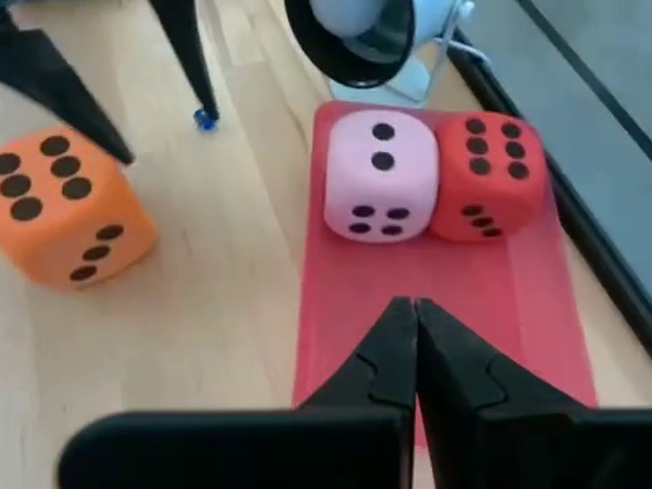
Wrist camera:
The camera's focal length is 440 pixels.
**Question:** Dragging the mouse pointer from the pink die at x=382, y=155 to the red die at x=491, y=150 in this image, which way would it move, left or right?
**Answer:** right

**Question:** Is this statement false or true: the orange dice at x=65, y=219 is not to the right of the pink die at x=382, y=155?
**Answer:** true

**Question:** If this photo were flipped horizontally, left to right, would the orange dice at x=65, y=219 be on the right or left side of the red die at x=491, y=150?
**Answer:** right

